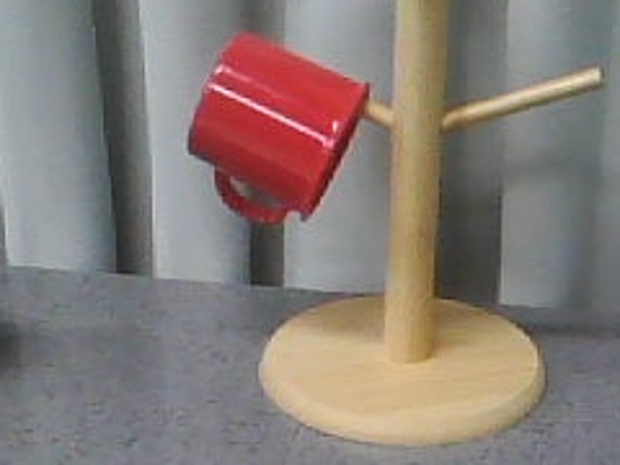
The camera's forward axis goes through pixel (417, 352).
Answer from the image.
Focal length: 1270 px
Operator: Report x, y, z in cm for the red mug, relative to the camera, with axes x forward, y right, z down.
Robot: 59.6, -6.7, -10.8
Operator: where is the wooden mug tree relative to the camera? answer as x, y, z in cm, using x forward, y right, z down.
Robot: 65.6, -0.6, 0.8
